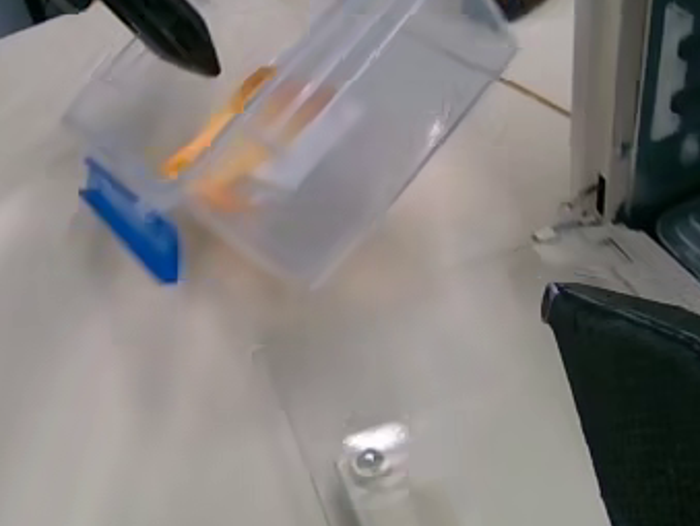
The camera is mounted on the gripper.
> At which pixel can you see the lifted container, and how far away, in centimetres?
(296, 133), 31.3 cm
